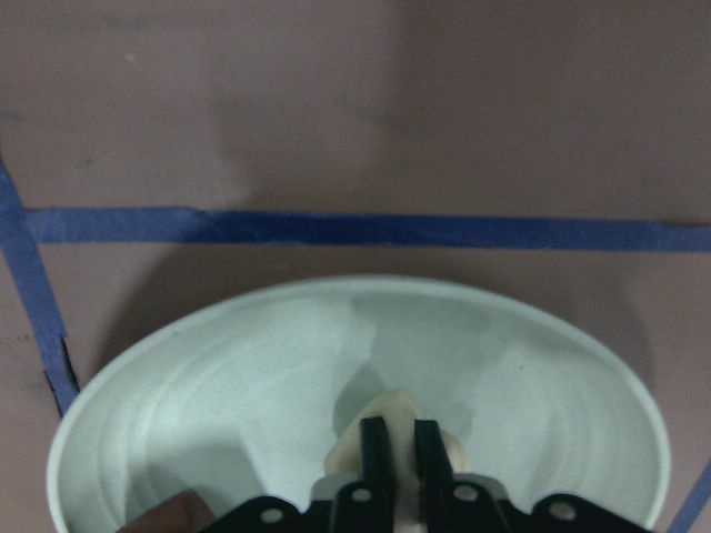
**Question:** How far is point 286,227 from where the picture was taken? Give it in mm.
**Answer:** I'd estimate 141 mm.

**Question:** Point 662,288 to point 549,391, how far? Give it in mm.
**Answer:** Roughly 48 mm.

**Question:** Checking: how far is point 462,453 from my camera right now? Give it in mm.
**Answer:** I'd say 158 mm.

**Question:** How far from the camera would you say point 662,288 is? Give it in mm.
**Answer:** Roughly 156 mm.

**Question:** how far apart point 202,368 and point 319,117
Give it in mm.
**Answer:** About 84 mm.

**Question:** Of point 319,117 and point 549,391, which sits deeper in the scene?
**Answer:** I'd go with point 549,391.

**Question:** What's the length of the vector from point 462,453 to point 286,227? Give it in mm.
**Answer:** Around 88 mm.

